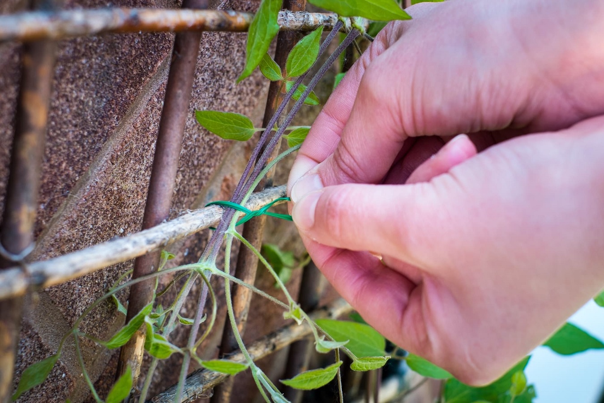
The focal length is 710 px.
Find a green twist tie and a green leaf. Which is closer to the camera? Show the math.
Green twist tie: at (254, 212), depth ≈ 27.0 cm
Green leaf: at (355, 336), depth ≈ 33.7 cm
Comparison: 27.0 < 33.7
Closer: green twist tie
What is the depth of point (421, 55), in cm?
24.2
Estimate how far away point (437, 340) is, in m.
0.231
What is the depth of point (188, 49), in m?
0.253
